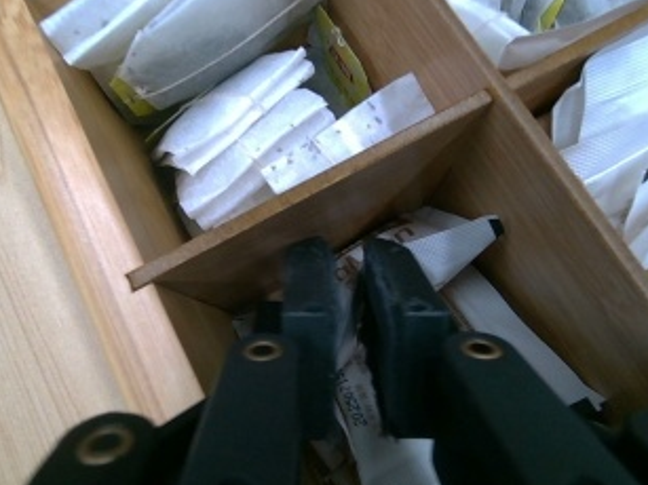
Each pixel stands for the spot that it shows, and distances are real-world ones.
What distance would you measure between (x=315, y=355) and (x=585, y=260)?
0.050 metres

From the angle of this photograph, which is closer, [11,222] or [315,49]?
[315,49]

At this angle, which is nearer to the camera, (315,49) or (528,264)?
(528,264)

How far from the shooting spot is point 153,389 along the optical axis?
72 millimetres

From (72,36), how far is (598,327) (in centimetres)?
11.7

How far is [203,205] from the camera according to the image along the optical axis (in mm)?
101

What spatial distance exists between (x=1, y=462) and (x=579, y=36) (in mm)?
190

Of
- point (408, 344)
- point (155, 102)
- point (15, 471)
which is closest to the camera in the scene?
point (408, 344)

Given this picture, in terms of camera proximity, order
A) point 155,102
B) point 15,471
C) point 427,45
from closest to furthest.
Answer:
point 427,45 < point 155,102 < point 15,471

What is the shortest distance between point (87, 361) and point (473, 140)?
133mm

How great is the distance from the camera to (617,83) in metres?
0.088

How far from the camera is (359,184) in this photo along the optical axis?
0.086 meters

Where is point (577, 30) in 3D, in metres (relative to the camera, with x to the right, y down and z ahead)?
(0.046, -0.039, 0.085)

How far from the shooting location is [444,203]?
10.5 centimetres

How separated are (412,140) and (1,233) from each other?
5.93 inches

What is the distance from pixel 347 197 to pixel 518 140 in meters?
0.032

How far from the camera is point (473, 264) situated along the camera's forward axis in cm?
10.6

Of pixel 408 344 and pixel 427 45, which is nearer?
pixel 408 344

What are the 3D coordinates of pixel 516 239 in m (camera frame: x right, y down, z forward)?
(0.040, -0.001, 0.098)

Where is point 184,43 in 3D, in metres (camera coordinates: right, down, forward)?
(-0.031, -0.044, 0.101)

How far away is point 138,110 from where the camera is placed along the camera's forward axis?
0.118m

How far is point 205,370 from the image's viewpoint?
0.258 feet

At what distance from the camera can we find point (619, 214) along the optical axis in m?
0.091
